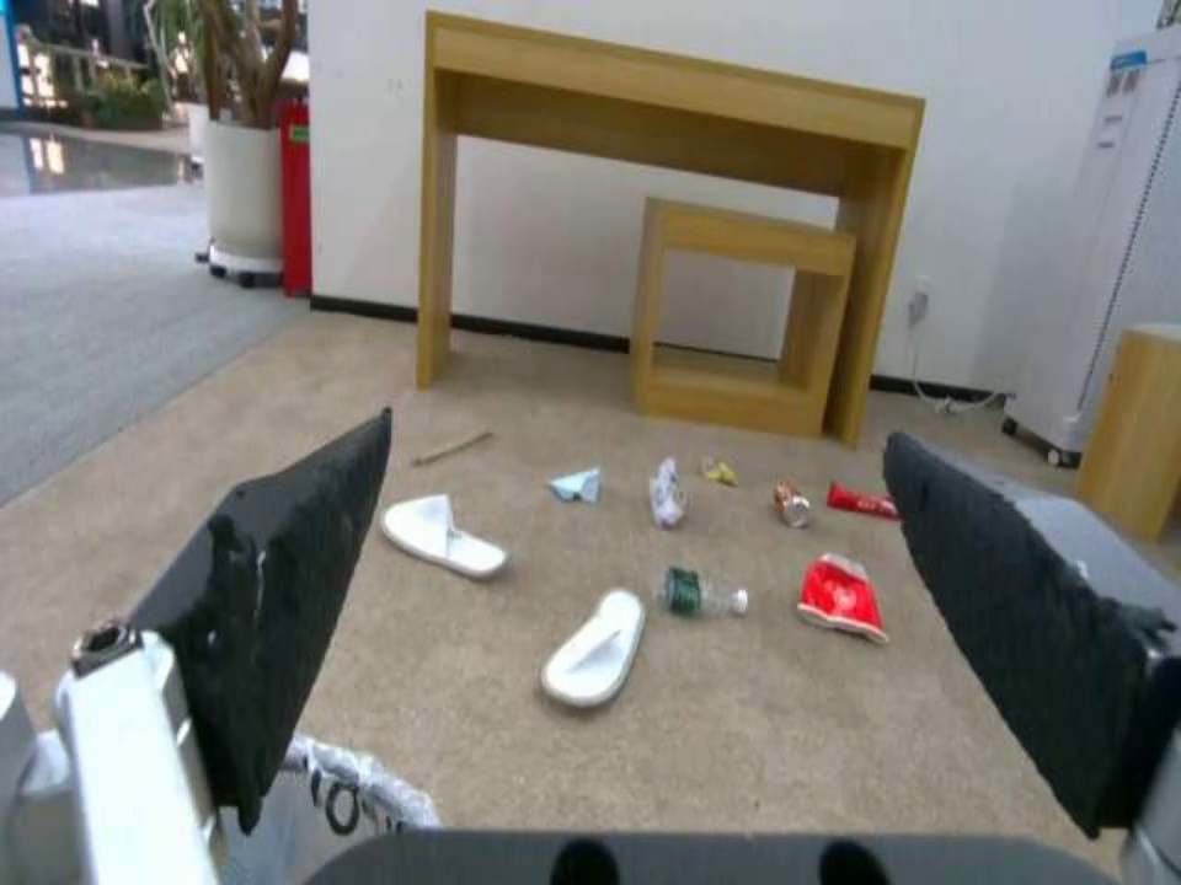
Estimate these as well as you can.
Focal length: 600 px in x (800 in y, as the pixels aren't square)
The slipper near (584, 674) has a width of 8.7 cm.
